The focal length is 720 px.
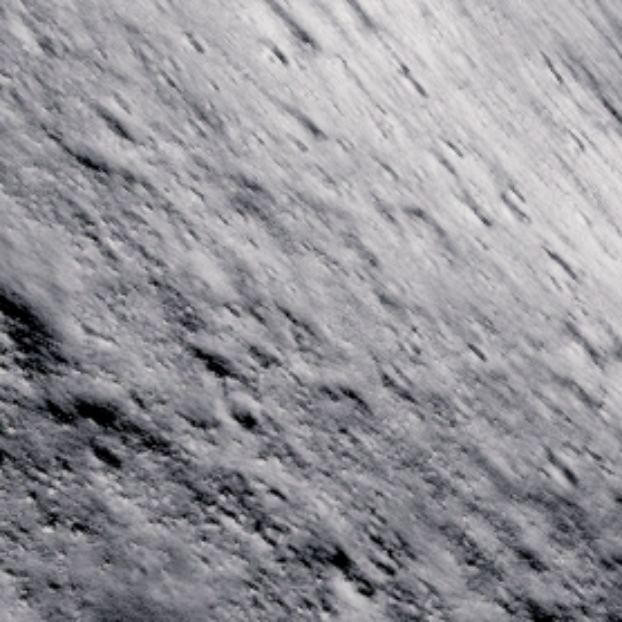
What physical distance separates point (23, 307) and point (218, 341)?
8.27 feet

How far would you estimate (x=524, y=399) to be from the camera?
542 inches

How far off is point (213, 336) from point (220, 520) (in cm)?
286

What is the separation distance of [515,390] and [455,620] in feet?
19.1

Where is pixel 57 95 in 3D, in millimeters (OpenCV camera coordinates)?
(-3431, -2889, 11319)

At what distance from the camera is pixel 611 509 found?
1287cm

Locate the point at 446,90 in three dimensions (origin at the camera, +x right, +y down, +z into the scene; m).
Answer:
(3.73, -5.68, 19.80)

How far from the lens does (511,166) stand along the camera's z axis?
1966 cm

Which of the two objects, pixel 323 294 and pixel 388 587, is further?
pixel 323 294

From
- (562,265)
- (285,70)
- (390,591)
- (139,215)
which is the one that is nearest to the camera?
(390,591)

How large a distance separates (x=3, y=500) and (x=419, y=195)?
1142 cm

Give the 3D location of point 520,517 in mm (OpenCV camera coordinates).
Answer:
(3547, 3504, 11354)

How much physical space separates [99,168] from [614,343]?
12.6m

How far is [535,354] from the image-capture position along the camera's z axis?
49.5ft

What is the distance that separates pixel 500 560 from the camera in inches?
410

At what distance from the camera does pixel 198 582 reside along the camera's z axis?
296 inches

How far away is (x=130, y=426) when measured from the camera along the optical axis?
8.46 metres

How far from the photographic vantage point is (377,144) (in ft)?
53.4

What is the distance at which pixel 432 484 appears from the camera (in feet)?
35.4

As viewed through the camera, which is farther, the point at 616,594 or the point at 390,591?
the point at 616,594

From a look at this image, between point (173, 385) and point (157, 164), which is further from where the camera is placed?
point (157, 164)

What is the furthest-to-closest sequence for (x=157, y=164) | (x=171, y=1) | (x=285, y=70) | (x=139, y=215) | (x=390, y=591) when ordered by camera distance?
(x=285, y=70) → (x=171, y=1) → (x=157, y=164) → (x=139, y=215) → (x=390, y=591)

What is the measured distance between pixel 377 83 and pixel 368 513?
1139 centimetres
